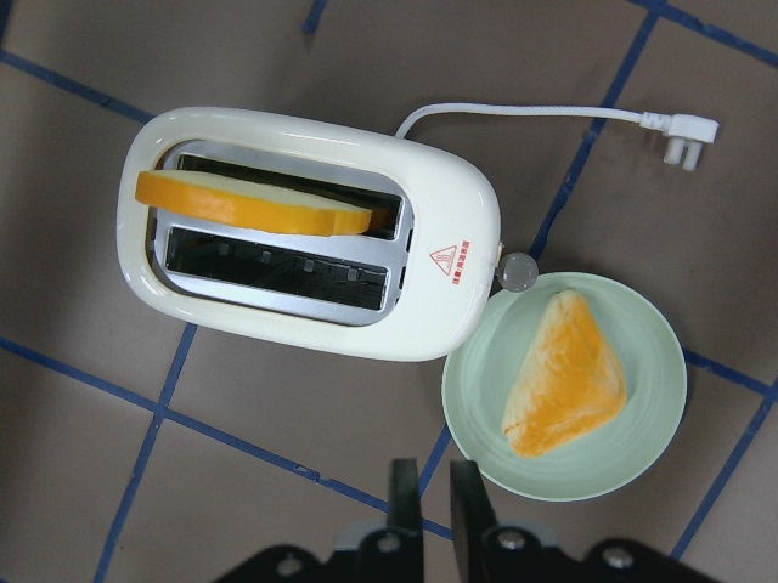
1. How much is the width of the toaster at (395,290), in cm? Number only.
12.7
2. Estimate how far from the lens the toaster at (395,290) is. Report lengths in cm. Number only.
32.3
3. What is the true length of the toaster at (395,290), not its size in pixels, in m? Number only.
0.215
